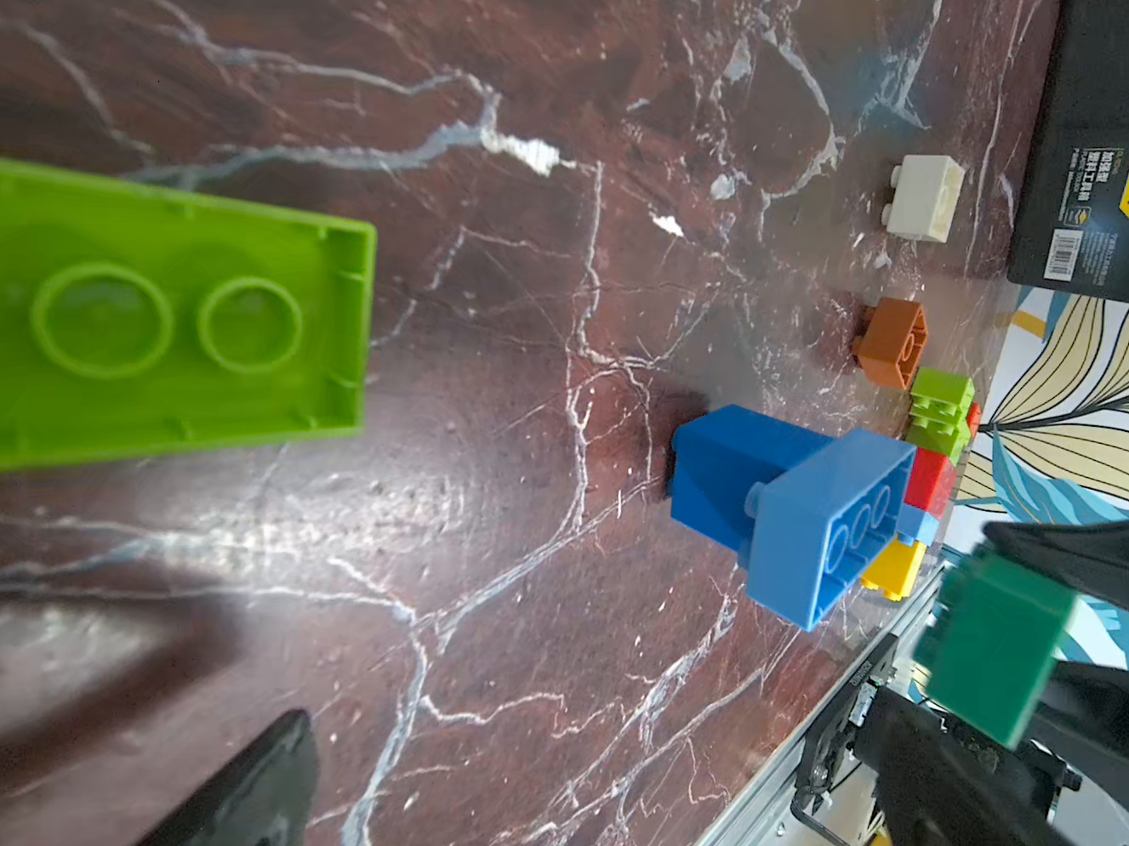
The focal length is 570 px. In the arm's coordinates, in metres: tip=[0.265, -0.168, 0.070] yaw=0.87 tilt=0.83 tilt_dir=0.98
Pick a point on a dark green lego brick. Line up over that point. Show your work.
Dark green lego brick: at (987, 648)
Going straight down, the gripper lands at: (419, 578)
Gap right in the picture ≈ 0.083 m
Gap up in the picture ≈ -0.014 m
Picture right, in the arm's axes = (cos(yaw), sin(yaw)) = (cos(0.87), sin(0.87)) = (0.645, 0.764)
Picture up, in the arm's axes = (-sin(yaw), cos(yaw)) = (-0.764, 0.645)
Move = gap right × picture right + gap up × picture up = 0.083 × (0.645, 0.764) + (-0.014) × (-0.764, 0.645) = (0.064, 0.054) m
New position = tip + move = (0.265, -0.168) + (0.064, 0.054) = (0.329, -0.114) m
Length of the move = √(0.064² + 0.054²) = 0.084 m
Lined up to begin with (within 0.02 m)? 0.084 ≥ 0.02, so no
